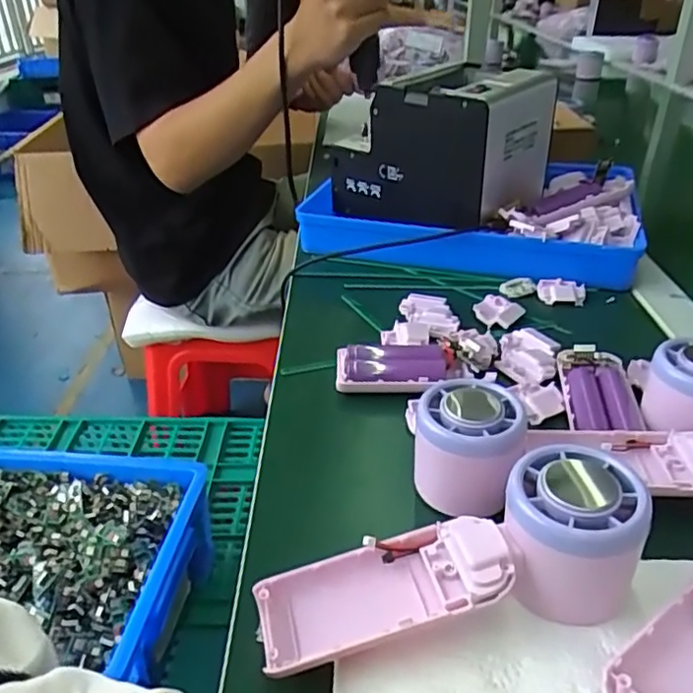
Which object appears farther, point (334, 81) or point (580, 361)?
point (334, 81)

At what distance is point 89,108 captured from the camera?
810 millimetres

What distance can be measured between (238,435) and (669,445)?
0.675 metres

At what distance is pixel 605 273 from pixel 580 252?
2.7cm

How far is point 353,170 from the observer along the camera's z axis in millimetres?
630

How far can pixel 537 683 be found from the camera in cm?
25.0

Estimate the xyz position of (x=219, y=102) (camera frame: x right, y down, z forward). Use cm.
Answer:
(-14.5, -27.7, 72.2)

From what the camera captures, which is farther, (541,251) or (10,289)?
(10,289)

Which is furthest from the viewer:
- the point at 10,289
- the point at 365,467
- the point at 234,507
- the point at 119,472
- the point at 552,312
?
the point at 10,289

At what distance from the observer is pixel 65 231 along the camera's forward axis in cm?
130.9

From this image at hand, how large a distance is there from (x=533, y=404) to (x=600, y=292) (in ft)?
0.607

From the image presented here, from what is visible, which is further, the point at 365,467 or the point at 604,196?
the point at 604,196

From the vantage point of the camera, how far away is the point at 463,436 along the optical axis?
12.25 inches

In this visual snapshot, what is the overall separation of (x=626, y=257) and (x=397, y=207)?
0.222 m

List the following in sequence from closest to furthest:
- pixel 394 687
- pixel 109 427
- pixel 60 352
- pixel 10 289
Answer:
pixel 394 687 → pixel 109 427 → pixel 60 352 → pixel 10 289

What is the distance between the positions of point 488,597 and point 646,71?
155.1cm

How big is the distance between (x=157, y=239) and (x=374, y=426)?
2.008ft

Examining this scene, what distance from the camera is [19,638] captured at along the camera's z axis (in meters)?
0.256

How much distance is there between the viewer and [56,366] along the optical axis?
1773mm

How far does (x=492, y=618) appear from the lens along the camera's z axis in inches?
10.67

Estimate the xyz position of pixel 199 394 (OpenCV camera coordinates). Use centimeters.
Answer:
(-33.9, 11.0, 146.4)

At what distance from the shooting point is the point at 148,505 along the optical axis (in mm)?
661

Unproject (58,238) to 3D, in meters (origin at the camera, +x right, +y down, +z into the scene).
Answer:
(-0.598, -0.224, 1.320)
